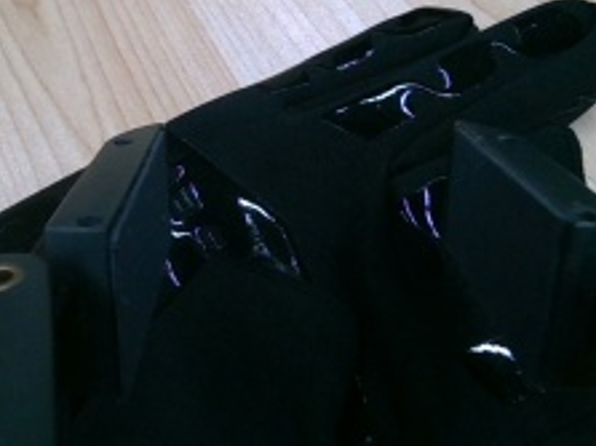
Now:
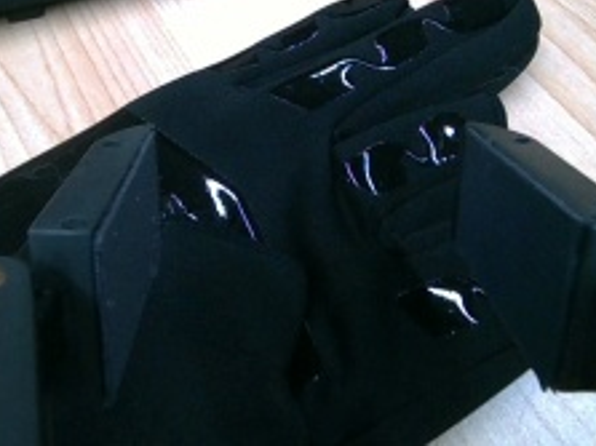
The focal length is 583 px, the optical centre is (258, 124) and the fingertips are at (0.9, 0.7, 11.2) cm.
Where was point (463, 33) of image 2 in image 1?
[535, 57]
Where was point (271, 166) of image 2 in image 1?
[321, 200]
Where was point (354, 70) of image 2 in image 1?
[414, 96]
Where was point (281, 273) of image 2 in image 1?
[330, 317]
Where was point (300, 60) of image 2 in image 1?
[355, 81]
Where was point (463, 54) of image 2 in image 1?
[535, 81]
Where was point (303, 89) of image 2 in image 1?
[358, 115]
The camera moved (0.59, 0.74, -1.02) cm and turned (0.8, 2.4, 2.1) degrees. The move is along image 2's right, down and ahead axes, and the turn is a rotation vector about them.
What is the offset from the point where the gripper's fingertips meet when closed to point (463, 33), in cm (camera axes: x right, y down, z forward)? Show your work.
Same point in image 1: (535, 57)
Lens distortion: small
With the camera's turn undone = (535, 57) rotated by (-0.8, -2.4, -2.1) degrees = (503, 57)
Parallax in x = 503 - 463 = 40 px
Pixels from centre = 503 - 258 = 245 px
Depth = (focal length × move right - pixels from centre × move ahead) / parallax = (583 × 0.59 - 245 × (-1.02)) / 40 = (343.97 - (-249.9)) / 40 = 593.87 / 40 = 14.8 cm
Right of the camera = (x - centre x) × depth / focal length = (463 - 258) × 14.8 / 583 = 5.2 cm
Down from the camera = (y - centre y) × depth / focal length = (33 - 124) × 14.8 / 583 = -2.3 cm
Offset = (right, down, depth) - fingertips = (5.2, -2.3, 14.8) - (0.9, 0.7, 11.2) = (4.3, -3.0, 3.6) cm
Is that point where the fingertips would close? no
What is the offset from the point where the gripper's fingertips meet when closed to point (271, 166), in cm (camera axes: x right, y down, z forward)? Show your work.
Same point in image 1: (321, 200)
Lens distortion: small
With the camera's turn undone = (321, 200) rotated by (-0.8, -2.4, -2.1) degrees = (299, 206)
Parallax in y = 206 - 166 = 40 px
Pixels from centre = 206 - 124 = 82 px
Depth = (focal length × move down - pixels from centre × move ahead) / parallax = (583 × 0.74 - 82 × (-1.02)) / 40 = (431.42 - (-83.64)) / 40 = 515.06 / 40 = 12.9 cm
Right of the camera = (x - centre x) × depth / focal length = (271 - 258) × 12.9 / 583 = 0.3 cm
Down from the camera = (y - centre y) × depth / focal length = (166 - 124) × 12.9 / 583 = 0.9 cm
Offset = (right, down, depth) - fingertips = (0.3, 0.9, 12.9) - (0.9, 0.7, 11.2) = (-0.6, 0.2, 1.7) cm
Is that point where the fingertips would close? no
